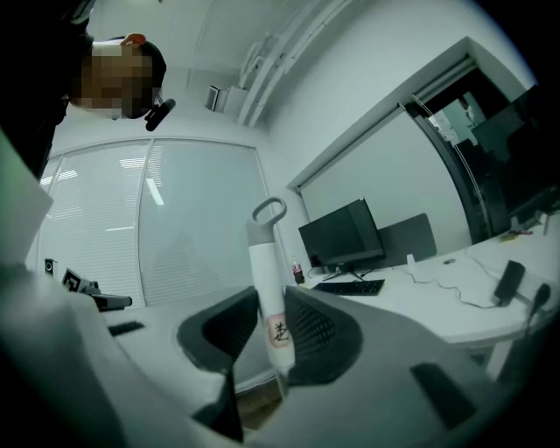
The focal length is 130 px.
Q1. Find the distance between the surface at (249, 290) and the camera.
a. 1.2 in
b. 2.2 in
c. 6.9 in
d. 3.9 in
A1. d

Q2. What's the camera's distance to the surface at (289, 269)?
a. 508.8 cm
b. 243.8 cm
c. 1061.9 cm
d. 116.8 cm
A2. d

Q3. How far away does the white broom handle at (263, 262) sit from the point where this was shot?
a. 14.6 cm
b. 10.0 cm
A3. b

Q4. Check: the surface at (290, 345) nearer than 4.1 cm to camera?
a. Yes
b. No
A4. b

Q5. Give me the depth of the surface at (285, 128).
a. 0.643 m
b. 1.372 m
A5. b

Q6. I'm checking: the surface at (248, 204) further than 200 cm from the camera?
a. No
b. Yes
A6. a

